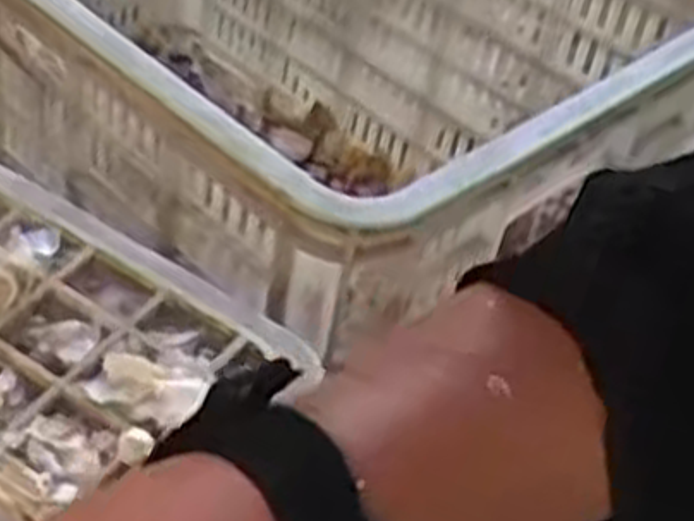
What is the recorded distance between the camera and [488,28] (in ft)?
2.954

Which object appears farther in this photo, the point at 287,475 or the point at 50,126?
the point at 50,126

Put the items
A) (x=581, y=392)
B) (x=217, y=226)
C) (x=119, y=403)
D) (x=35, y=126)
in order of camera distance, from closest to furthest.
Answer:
(x=581, y=392) → (x=119, y=403) → (x=217, y=226) → (x=35, y=126)

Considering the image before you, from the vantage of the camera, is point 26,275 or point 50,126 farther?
point 50,126

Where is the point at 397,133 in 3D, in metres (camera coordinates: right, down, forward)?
(0.039, -0.098, 1.005)

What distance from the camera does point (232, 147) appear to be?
618mm

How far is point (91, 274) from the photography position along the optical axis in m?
0.578

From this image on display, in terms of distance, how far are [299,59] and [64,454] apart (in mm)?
597

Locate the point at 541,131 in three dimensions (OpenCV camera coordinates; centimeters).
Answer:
(9.2, -6.2, 63.0)

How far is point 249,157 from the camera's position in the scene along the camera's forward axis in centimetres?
61.2

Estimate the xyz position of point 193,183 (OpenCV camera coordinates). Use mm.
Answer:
(-78, -39, 662)

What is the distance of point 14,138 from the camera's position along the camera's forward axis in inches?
30.79

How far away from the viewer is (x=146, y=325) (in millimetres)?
550

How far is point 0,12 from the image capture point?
2.361 ft

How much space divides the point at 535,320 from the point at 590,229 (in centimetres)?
9.7

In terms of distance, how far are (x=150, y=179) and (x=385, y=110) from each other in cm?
35.3

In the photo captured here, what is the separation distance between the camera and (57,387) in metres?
0.522

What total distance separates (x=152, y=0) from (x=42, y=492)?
0.677 meters

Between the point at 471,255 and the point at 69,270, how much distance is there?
0.764 feet

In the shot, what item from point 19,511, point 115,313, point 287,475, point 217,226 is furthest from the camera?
point 217,226

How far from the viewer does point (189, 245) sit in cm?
70.5

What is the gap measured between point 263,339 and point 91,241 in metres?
0.093

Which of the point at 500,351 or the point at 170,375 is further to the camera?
the point at 170,375
